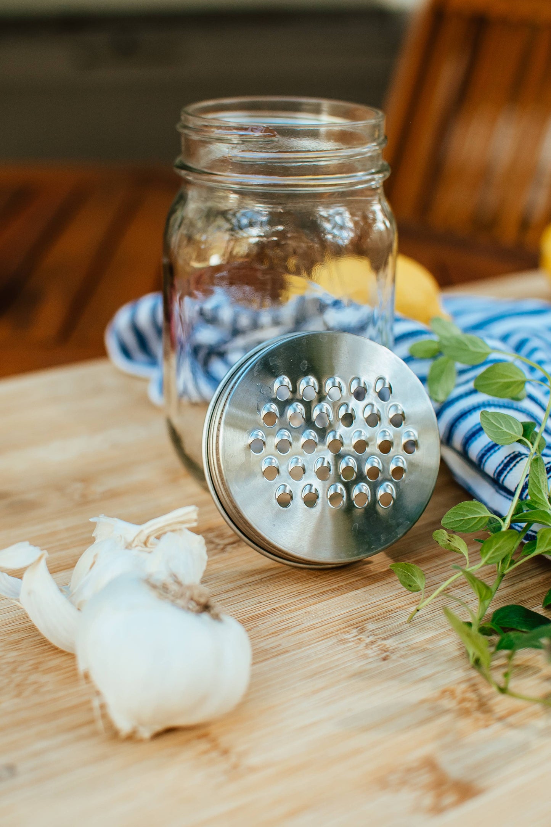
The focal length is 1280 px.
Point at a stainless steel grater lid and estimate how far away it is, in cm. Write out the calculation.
Position in the image: (321, 449)
Edge pixels: (204, 467), (437, 429)
Size in the image = sqrt((437 - 204)^2 + (467 - 429)^2) = 236 px
True size ≈ 8.3 cm
Distance from the camera = focal length * true size / size in the image = 1280 * 8.3 / 236 = 45.0 cm
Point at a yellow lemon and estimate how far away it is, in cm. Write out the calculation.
Position in the image: (363, 285)
Edge pixels: (286, 275), (438, 293)
Size in the image = sqrt((438 - 286)^2 + (293 - 275)^2) = 153 px
True size ≈ 6.2 cm
Distance from the camera = focal length * true size / size in the image = 1280 * 6.2 / 153 = 51.9 cm
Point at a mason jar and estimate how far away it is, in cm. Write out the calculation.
Position in the image: (269, 240)
Edge pixels: (177, 448), (335, 101)
Size in the image = sqrt((335 - 177)^2 + (448 - 101)^2) = 381 px
True size ≈ 15.3 cm
Distance from the camera = focal length * true size / size in the image = 1280 * 15.3 / 381 = 51.4 cm
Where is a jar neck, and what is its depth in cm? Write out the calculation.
Position in the image: (282, 144)
Edge pixels: (182, 140), (383, 145)
Size in the image = sqrt((383 - 182)^2 + (145 - 140)^2) = 201 px
True size ≈ 7.6 cm
Distance from the camera = focal length * true size / size in the image = 1280 * 7.6 / 201 = 48.4 cm
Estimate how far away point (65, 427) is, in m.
0.588
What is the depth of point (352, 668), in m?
0.421
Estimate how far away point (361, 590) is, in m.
0.458
